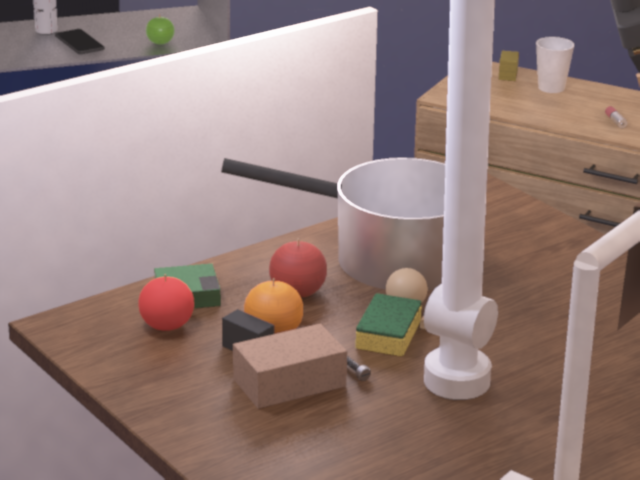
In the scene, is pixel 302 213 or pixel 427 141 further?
pixel 427 141

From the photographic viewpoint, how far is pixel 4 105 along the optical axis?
8.224 ft

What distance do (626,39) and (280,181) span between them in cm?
51.9

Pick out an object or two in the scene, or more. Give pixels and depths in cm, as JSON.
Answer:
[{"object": "ball", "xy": [407, 284], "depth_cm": 230.2}, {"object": "bolt", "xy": [359, 370], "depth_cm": 216.3}]

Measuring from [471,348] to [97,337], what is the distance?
50.3 cm

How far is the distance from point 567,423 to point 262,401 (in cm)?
41.9

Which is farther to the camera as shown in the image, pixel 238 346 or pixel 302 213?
pixel 302 213

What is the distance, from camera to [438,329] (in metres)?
2.11

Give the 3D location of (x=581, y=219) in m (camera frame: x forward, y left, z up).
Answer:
(3.516, -0.540, 0.042)

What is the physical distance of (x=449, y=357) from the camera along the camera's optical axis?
83.69 inches

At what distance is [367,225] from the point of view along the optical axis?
235.3 centimetres

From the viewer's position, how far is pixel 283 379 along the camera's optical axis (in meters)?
2.11

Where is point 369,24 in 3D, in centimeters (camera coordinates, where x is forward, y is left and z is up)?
(287.8, -8.4, 36.4)

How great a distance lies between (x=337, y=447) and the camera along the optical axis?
203.8 cm

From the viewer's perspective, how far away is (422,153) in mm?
3635

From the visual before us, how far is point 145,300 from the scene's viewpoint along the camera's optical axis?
224.6 cm

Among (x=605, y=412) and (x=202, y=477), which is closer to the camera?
(x=202, y=477)

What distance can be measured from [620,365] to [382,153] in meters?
2.45
